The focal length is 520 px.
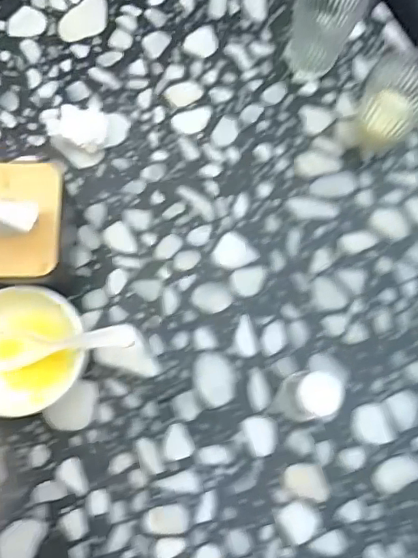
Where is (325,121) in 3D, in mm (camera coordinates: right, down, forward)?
(130, -176, 579)

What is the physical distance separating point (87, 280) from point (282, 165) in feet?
0.80

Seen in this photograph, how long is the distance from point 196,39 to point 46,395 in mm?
424

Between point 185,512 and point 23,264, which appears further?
point 185,512

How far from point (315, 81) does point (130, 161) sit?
0.23 metres

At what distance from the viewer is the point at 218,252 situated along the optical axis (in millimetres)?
539

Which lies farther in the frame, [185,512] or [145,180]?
[145,180]

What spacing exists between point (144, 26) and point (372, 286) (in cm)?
39.3

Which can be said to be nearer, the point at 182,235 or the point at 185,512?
the point at 185,512

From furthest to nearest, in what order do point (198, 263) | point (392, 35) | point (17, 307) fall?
point (392, 35), point (198, 263), point (17, 307)

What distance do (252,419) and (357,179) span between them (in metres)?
0.28

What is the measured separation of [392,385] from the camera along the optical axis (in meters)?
0.51

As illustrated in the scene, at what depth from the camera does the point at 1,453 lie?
491mm

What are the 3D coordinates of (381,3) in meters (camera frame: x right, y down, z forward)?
(0.203, -0.325, 0.612)

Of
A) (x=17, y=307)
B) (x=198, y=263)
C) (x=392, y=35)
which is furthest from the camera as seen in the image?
(x=392, y=35)

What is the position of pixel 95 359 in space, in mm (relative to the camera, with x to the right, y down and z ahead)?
(-112, 79, 510)

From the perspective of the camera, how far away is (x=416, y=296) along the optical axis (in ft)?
1.76

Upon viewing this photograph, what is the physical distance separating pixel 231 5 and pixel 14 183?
0.35 metres

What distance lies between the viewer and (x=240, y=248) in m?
0.54

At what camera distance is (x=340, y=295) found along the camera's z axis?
0.53 meters

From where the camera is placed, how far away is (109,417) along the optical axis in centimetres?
50.1

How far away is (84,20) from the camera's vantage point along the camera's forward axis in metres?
0.60

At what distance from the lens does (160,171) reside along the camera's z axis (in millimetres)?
560
